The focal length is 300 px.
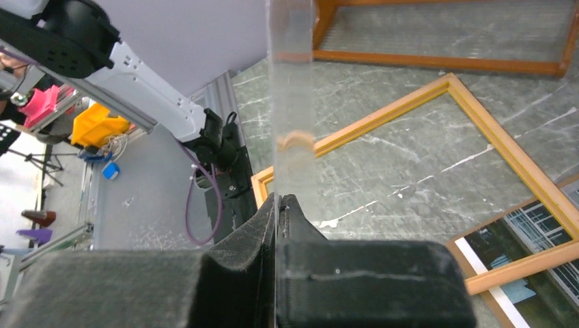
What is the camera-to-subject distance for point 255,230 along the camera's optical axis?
94 millimetres

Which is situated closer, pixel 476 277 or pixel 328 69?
pixel 476 277

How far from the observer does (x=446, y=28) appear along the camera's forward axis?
598mm

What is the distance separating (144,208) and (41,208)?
2.48 metres

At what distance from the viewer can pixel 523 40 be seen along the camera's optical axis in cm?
52.2

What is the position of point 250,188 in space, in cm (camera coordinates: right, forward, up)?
(-9.5, 63.0, -5.6)

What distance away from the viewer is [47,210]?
2.44 meters

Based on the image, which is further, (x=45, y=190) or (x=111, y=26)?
(x=45, y=190)

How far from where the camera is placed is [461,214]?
450 mm

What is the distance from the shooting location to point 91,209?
84.6 centimetres

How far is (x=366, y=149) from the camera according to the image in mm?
563

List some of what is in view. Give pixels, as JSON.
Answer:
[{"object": "clear pane", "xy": [289, 102]}]

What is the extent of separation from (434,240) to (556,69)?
33.1 cm

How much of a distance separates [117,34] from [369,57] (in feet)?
1.54

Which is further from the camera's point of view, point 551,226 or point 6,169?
point 6,169

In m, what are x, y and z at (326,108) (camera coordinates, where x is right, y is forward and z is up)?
(0.068, 0.648, 0.117)

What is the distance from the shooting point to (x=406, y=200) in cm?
49.3

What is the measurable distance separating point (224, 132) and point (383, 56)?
403 millimetres
